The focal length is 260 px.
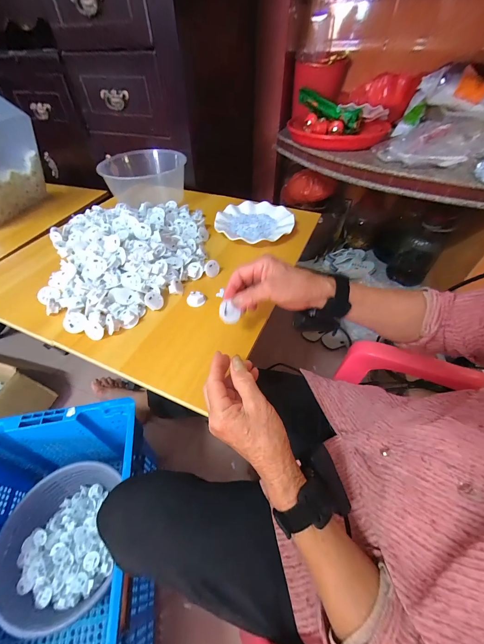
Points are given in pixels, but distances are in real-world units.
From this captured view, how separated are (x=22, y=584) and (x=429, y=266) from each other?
1.612 m

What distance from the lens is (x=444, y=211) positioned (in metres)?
1.069

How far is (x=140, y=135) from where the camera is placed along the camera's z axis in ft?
2.530

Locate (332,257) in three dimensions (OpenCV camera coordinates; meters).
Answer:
(0.427, -0.308, 1.257)

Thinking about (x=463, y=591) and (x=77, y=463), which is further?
(x=77, y=463)

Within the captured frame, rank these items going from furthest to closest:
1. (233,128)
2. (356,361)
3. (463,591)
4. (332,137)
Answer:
1. (233,128)
2. (332,137)
3. (356,361)
4. (463,591)

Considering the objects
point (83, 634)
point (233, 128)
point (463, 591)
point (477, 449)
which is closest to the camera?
point (463, 591)

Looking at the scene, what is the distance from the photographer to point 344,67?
0.988 meters

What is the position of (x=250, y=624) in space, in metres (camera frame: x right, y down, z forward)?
(0.009, 0.341, 0.300)

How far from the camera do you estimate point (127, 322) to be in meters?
0.425

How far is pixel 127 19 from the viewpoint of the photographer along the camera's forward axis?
62.6 cm

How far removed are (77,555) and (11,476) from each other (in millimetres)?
265

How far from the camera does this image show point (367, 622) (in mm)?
229

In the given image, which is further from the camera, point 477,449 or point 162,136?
point 162,136

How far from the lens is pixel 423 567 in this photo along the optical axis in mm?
240

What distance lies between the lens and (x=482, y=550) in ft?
0.636

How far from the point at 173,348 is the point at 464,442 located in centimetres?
36.7

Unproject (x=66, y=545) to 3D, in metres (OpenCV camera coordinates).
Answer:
(-0.408, 0.520, 0.605)

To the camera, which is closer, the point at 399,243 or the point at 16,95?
the point at 16,95

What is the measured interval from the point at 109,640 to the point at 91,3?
1.221 m

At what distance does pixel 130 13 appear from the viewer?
1.986ft

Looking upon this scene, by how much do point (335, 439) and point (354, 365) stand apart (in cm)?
15.2

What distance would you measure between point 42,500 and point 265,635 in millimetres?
645
